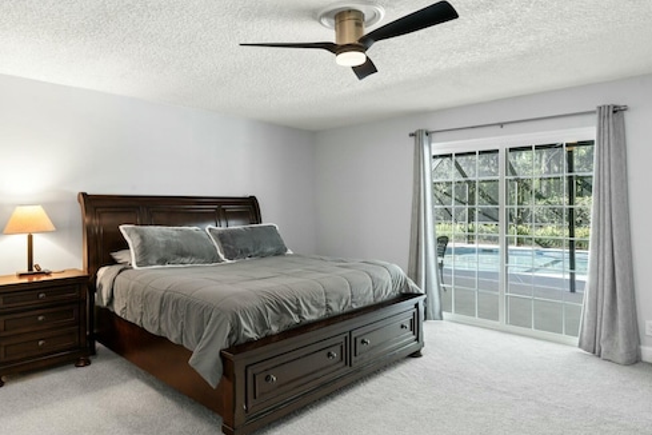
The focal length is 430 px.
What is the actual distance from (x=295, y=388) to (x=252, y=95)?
9.23 ft

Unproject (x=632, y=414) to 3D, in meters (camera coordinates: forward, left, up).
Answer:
(2.86, -1.91, -1.23)

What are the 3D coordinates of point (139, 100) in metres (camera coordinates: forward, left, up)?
(4.32, 1.94, 1.21)

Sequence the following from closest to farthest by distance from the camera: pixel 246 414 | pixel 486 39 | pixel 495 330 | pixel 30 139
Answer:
pixel 246 414 → pixel 486 39 → pixel 30 139 → pixel 495 330

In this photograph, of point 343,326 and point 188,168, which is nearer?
point 343,326

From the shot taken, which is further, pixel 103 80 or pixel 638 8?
pixel 103 80

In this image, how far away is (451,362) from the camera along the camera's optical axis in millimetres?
3717

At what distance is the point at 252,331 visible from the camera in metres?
2.53

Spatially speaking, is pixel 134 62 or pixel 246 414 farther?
pixel 134 62

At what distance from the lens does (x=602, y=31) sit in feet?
9.42

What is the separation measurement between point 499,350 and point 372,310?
4.80 ft

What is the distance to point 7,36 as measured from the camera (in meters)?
2.68

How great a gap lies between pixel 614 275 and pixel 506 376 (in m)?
1.36

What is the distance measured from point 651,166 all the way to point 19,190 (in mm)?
5363

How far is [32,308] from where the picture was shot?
3187mm

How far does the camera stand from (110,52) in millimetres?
3011

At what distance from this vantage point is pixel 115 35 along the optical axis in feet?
8.89

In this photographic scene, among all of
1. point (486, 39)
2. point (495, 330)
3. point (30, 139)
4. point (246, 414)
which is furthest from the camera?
point (495, 330)

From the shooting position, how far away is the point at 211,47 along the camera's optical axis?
9.71ft

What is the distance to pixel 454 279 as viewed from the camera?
16.9ft

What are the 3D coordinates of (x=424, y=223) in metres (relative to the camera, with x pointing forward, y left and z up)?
(4.99, -1.11, -0.07)

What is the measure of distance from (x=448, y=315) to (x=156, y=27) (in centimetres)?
421

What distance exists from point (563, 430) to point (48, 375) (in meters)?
3.58
